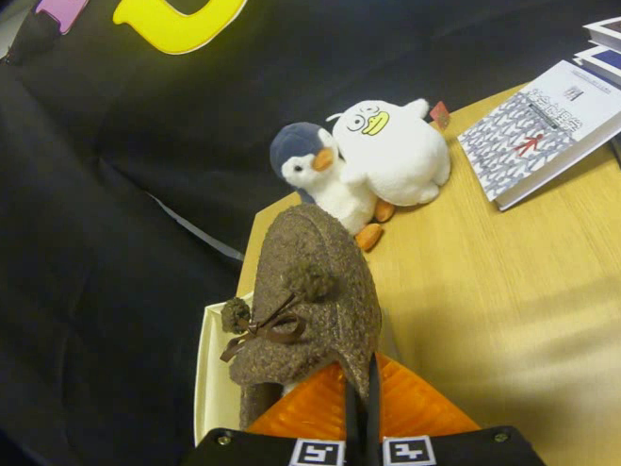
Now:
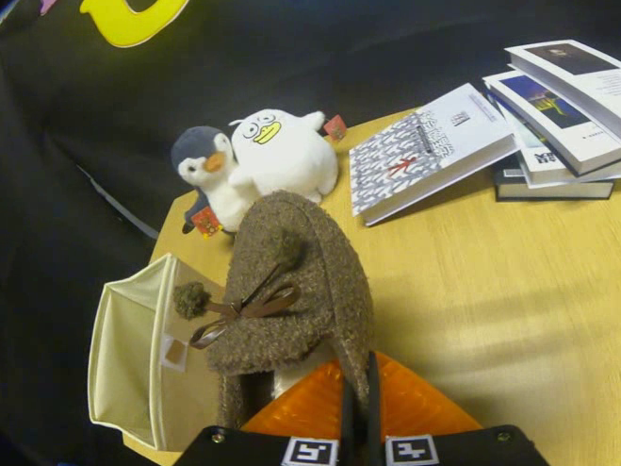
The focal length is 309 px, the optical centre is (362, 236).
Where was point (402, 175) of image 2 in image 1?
[535, 153]
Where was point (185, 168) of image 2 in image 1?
[290, 168]
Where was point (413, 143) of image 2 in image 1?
[532, 121]
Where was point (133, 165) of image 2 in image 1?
[206, 181]
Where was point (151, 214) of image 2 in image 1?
[231, 234]
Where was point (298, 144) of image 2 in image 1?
[411, 133]
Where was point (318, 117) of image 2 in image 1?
[422, 104]
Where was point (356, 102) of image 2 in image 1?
[447, 89]
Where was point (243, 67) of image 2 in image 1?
[322, 62]
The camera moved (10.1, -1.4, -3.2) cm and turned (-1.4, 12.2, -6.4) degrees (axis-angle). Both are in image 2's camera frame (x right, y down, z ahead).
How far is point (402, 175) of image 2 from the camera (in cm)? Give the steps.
Match in image 1: (535, 153)
Lens distortion: too large to triangulate
Depth by eye ≈ 40.0 cm
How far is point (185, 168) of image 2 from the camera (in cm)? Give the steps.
Match in image 1: (290, 168)
Lens distortion: too large to triangulate
Depth by eye ≈ 40.9 cm
